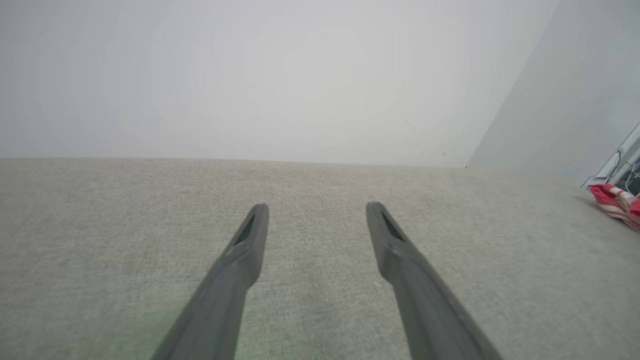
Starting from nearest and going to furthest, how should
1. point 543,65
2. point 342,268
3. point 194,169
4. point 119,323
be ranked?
1. point 119,323
2. point 342,268
3. point 194,169
4. point 543,65

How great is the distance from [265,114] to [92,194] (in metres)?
0.271

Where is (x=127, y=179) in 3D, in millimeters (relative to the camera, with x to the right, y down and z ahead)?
(-147, 7, 186)

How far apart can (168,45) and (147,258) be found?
290 millimetres

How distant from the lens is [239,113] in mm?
388

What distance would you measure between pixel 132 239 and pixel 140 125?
0.273m

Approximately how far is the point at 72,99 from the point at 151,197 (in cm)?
25.9

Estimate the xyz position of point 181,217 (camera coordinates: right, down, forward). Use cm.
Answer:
(-9.0, 3.1, 16.1)

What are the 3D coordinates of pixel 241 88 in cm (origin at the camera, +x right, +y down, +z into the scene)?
(-11.5, -12.4, 36.9)

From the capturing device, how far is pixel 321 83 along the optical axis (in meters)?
0.409

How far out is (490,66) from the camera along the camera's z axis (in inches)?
20.38

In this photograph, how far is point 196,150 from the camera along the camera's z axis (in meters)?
0.393

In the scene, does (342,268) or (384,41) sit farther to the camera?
(384,41)

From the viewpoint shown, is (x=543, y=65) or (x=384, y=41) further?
(x=543, y=65)

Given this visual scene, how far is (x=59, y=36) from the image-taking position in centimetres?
26.5

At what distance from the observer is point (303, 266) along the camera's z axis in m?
0.145

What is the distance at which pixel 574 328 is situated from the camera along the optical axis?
0.446 feet

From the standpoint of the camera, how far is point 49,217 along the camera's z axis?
0.475ft

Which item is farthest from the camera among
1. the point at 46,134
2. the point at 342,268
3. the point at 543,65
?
the point at 543,65

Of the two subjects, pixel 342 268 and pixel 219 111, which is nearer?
pixel 342 268

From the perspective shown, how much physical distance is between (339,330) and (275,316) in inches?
1.27

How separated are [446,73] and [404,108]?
109mm

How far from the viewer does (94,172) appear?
187 millimetres
